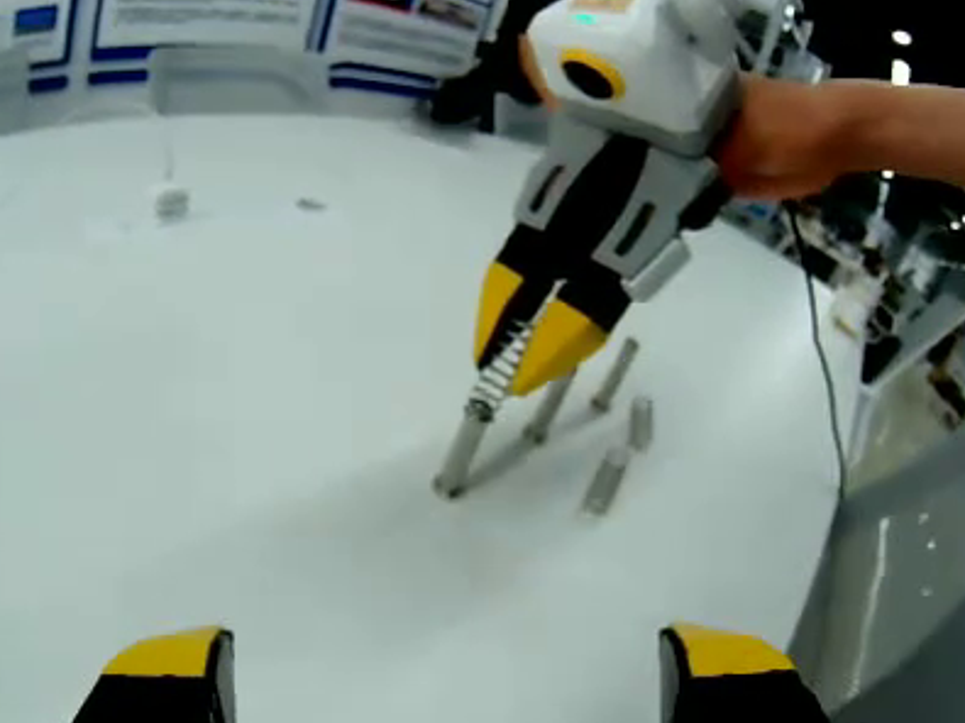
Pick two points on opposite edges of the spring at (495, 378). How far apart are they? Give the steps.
True size ~ 4.5 cm
Edges: (478, 417), (519, 325)
Size in pixels = sqrt((519 - 478)**2 + (417 - 325)**2) = 101 px
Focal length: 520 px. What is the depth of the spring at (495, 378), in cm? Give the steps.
Depth = focal length * true size / size in pixels = 520 * 4.5 / 101 = 23.2 cm
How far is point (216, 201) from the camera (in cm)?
50.4
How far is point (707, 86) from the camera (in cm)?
14.6
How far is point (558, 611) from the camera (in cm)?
22.4
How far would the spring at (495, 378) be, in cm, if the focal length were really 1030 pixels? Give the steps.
Depth = focal length * true size / size in pixels = 1030 * 4.5 / 101 = 45.9 cm
